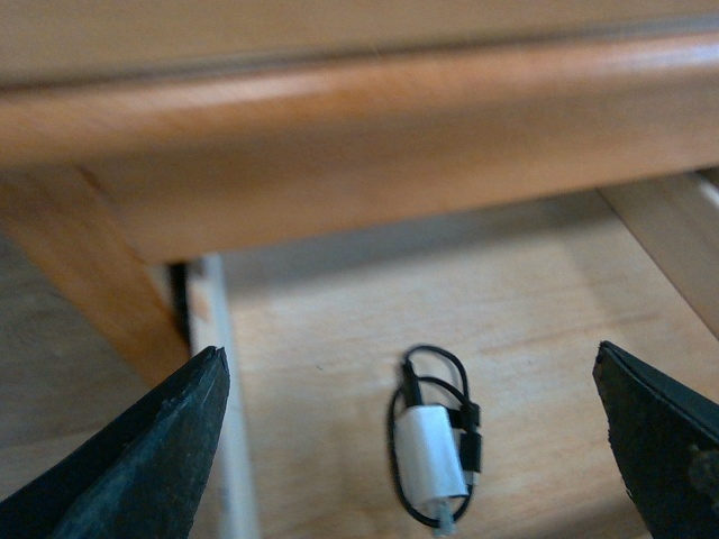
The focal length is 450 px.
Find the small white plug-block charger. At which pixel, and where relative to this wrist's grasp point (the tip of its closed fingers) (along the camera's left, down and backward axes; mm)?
(433, 455), offset (-29, 77, -137)

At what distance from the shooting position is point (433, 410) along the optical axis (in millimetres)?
255

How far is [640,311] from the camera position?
33.5 centimetres

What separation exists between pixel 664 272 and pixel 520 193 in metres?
0.215

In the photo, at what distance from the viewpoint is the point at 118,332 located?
0.743ft

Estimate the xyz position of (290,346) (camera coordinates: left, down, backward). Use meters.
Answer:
(0.045, 0.046, -0.297)

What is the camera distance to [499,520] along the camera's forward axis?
25.0 cm

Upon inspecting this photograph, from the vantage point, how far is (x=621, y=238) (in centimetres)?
37.3

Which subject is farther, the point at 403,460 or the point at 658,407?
the point at 403,460

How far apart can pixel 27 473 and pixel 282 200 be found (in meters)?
0.560

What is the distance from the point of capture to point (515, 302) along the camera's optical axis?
33.2cm

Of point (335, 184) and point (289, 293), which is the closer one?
point (335, 184)

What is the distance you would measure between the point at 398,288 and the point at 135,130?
0.229m

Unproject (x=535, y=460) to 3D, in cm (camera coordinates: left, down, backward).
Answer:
(-10.7, 11.2, -27.1)

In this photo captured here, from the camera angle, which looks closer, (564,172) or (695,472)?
(695,472)

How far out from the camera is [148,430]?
0.071m

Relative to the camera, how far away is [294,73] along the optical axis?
0.128 meters
